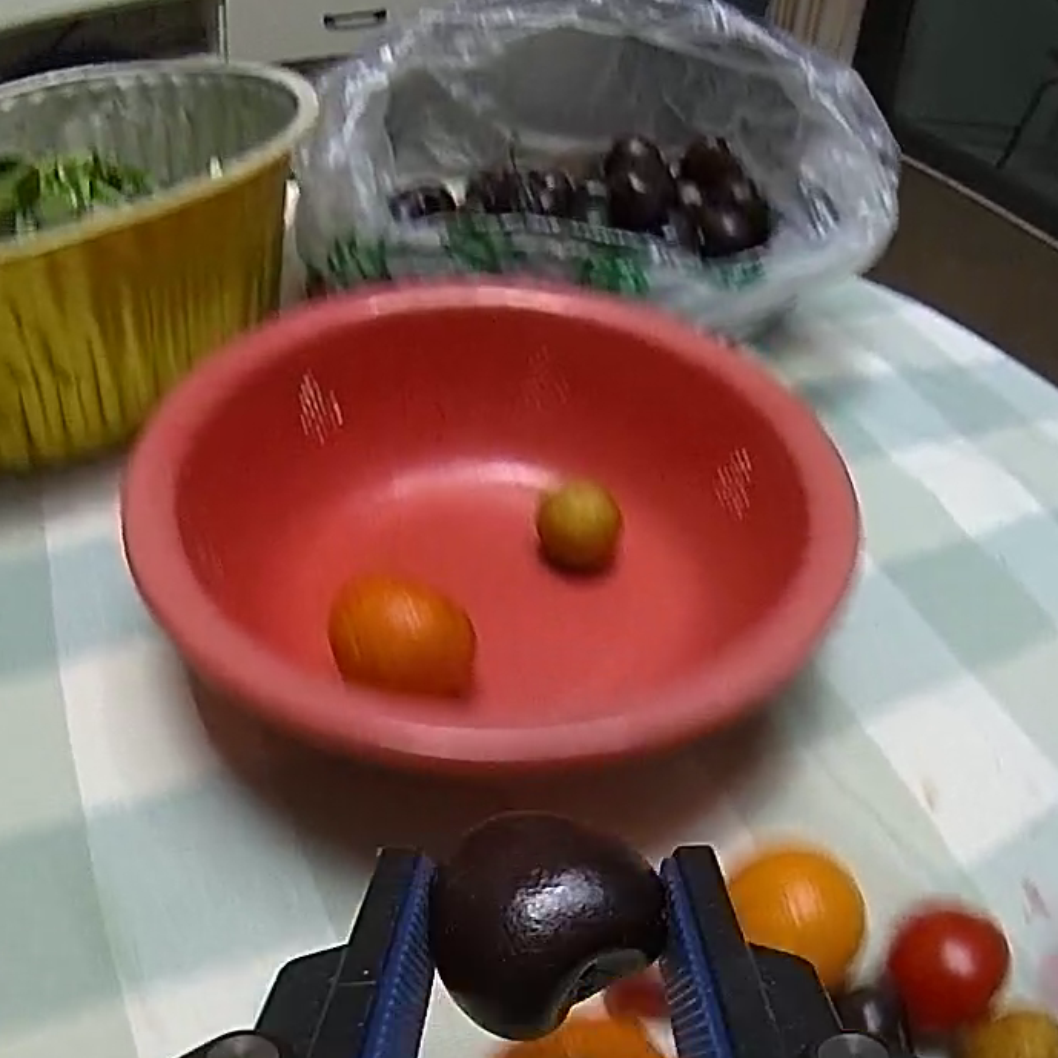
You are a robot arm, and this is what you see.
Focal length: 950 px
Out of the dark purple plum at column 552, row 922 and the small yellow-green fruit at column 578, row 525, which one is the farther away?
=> the small yellow-green fruit
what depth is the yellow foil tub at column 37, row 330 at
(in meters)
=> about 0.27 meters
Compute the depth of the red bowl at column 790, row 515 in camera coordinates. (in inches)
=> about 10 inches
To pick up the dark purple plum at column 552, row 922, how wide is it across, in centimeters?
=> about 3 centimeters
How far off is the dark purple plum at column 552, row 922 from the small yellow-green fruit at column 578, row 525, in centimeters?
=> about 19 centimeters
